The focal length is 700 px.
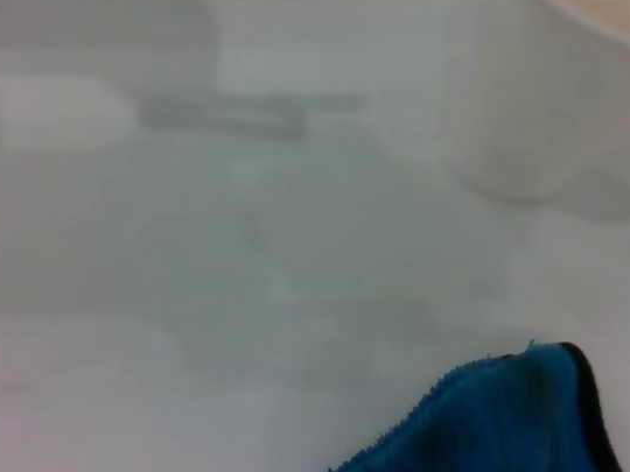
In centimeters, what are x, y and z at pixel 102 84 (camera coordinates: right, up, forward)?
(-7.4, 5.3, 24.9)

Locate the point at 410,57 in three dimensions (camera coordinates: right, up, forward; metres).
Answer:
(0.037, 0.070, 0.280)

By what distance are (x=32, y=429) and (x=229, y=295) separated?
6.7cm

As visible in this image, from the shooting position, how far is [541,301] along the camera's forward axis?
0.24 meters

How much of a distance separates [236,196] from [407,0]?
0.398ft

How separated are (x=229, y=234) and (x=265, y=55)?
79mm

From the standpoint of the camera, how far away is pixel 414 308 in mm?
229

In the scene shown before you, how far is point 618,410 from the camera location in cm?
22.5

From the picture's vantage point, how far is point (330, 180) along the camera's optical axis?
0.25 m

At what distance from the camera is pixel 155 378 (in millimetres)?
207

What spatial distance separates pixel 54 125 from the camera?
0.780 ft

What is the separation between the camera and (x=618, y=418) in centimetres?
22.4

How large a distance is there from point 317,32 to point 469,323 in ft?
0.42

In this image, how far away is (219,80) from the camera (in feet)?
0.85

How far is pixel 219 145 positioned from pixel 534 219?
0.11 meters

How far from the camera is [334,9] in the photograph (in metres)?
0.28

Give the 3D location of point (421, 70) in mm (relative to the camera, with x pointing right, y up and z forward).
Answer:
(42, 65, 278)

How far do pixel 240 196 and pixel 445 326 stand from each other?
8.0 centimetres
